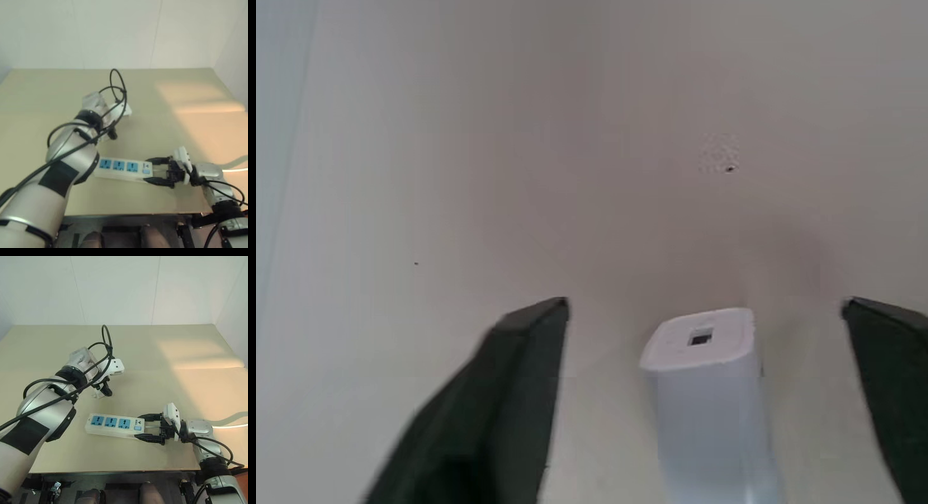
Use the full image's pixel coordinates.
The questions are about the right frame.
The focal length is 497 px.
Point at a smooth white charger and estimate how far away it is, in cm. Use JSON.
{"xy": [711, 415], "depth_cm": 9.8}
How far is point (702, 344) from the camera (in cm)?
10.6
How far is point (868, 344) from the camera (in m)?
0.095
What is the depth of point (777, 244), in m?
0.120
